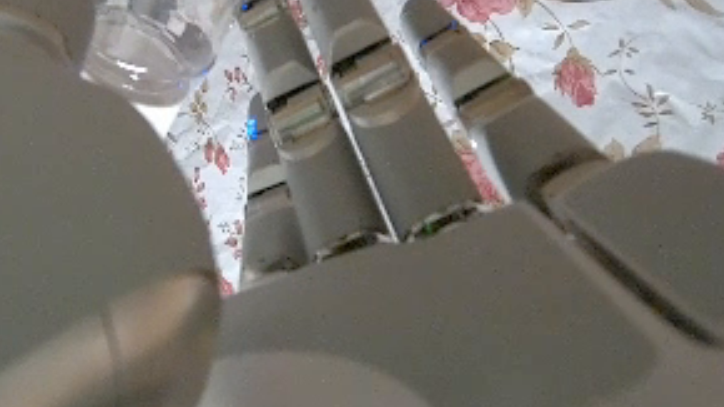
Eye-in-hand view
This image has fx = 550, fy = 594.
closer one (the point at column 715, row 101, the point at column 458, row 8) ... the point at column 715, row 101
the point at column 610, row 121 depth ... 53.1 centimeters
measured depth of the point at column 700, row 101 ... 49.6 centimeters
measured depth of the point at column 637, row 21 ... 50.3 centimeters
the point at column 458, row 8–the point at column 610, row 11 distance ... 12.8 centimeters
